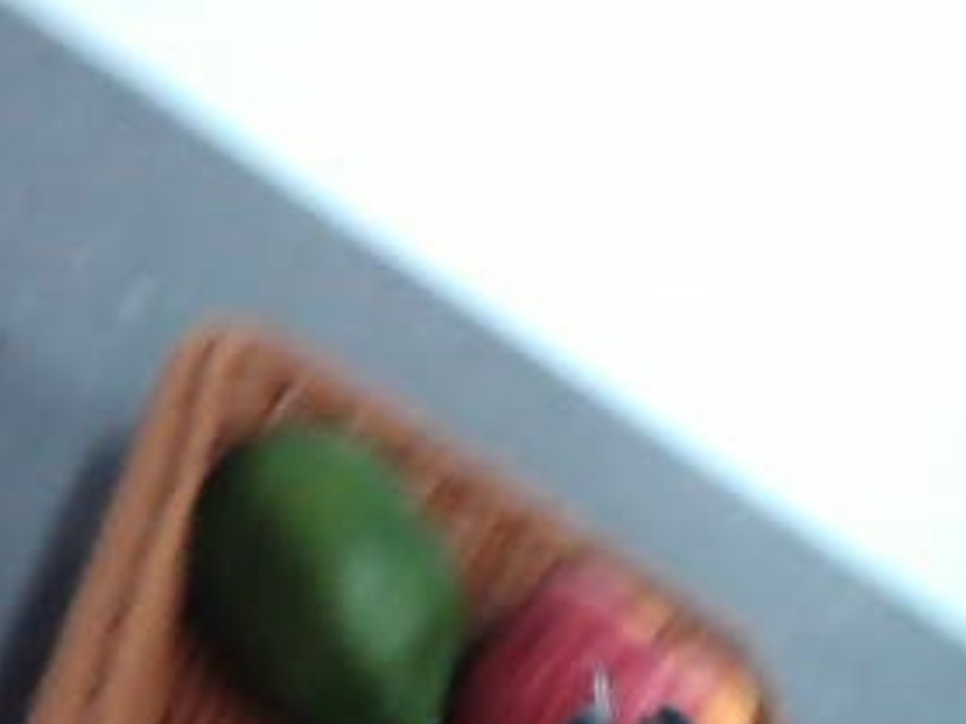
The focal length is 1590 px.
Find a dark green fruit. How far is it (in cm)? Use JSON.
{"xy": [327, 589], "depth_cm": 36.0}
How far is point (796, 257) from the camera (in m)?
0.771
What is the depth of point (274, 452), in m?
0.377
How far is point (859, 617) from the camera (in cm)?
76.6
